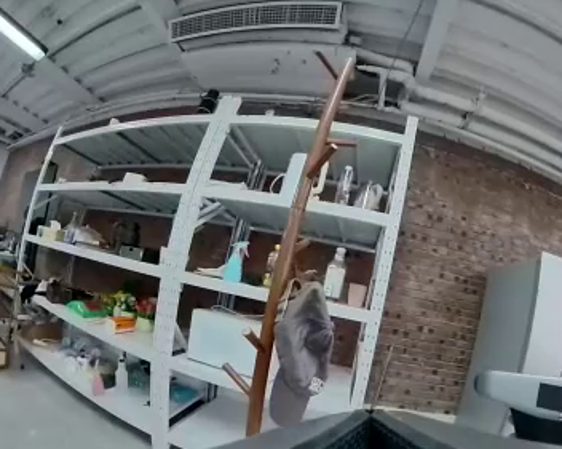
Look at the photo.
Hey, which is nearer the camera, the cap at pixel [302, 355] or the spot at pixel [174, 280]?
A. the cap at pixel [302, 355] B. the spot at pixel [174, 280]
A. the cap at pixel [302, 355]

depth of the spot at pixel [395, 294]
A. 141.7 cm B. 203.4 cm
A. 141.7 cm

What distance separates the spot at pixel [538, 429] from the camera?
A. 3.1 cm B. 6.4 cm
B. 6.4 cm

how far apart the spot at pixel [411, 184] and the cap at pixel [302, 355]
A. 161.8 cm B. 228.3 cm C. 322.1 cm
A. 161.8 cm

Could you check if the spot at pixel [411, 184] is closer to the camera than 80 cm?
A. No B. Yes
A. No

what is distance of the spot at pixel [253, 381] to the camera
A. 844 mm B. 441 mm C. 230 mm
B. 441 mm

